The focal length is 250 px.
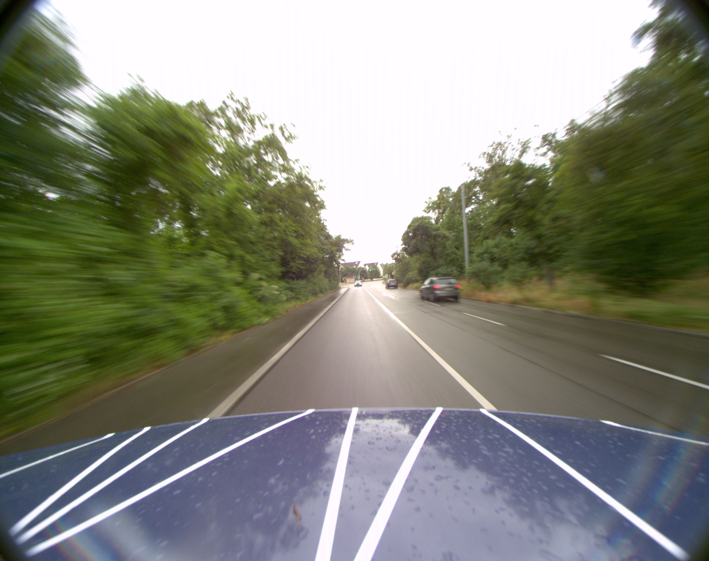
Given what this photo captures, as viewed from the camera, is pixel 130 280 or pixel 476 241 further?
pixel 476 241

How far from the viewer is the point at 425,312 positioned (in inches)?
472

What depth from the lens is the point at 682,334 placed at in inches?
232

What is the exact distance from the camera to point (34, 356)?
9.14 feet

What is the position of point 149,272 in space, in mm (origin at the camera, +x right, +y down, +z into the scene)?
(-5099, -271, 6153)

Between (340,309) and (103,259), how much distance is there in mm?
11115

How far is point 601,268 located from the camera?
801cm

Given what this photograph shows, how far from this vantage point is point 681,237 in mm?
6630

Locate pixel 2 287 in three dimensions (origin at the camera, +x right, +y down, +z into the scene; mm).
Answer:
(-4043, 51, 2847)

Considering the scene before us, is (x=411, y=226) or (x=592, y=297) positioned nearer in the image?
(x=592, y=297)

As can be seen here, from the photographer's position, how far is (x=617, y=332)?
23.7 feet

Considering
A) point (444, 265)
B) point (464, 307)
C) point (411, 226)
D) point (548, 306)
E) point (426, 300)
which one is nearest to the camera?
point (548, 306)

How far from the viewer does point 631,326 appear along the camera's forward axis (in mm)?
6860

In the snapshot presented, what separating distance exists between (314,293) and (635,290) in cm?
1999

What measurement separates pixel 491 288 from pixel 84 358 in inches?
763

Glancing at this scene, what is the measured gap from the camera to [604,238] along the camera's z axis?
743 cm

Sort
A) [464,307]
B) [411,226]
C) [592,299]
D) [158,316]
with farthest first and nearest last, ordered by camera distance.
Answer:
[411,226], [464,307], [592,299], [158,316]

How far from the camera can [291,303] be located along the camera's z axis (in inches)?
596

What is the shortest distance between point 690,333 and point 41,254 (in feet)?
40.9

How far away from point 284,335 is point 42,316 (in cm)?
504

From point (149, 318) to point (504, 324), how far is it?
9760 mm

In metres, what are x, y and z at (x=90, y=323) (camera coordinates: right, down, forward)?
(-3.70, 0.56, 3.46)

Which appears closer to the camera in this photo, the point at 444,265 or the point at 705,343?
the point at 705,343
